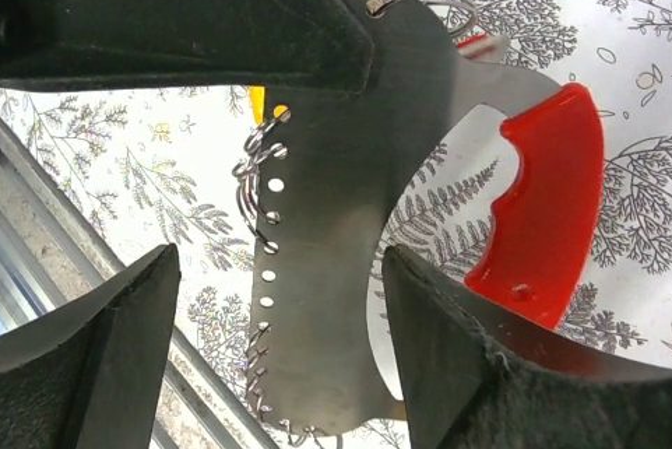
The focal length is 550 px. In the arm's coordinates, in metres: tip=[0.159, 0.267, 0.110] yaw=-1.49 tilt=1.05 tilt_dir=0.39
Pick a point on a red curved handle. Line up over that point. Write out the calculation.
Red curved handle: pixel (528, 269)
Going straight down, the gripper lands at: (281, 256)
Gap right in the picture ≈ 0.060 m
Gap up in the picture ≈ -0.004 m
Picture right, in the arm's axes = (cos(yaw), sin(yaw)) = (cos(-1.49), sin(-1.49)) = (0.081, -0.997)
Picture up, in the arm's axes = (-sin(yaw), cos(yaw)) = (0.997, 0.081)
Move = gap right × picture right + gap up × picture up = 0.060 × (0.081, -0.997) + (-0.004) × (0.997, 0.081) = (0.001, -0.060) m
Target = tip + move = (0.159, 0.267) + (0.001, -0.060) = (0.160, 0.207) m
Distance to move = √(0.001² + (-0.060)²) = 0.060 m
Already lined up (within 0.02 m)? 0.060 ≥ 0.02, so no
